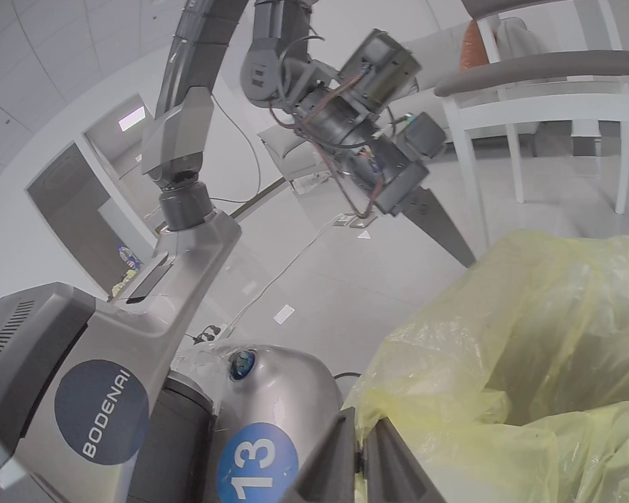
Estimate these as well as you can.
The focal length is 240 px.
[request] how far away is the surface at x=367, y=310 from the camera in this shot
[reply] 633 mm
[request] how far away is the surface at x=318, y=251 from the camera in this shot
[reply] 1146 mm
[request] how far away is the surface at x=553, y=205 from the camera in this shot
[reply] 537 mm
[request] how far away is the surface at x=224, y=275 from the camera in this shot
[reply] 1665 mm
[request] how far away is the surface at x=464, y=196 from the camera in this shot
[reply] 866 mm
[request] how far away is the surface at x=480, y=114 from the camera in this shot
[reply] 323 mm
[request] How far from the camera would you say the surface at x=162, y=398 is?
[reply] 208 mm
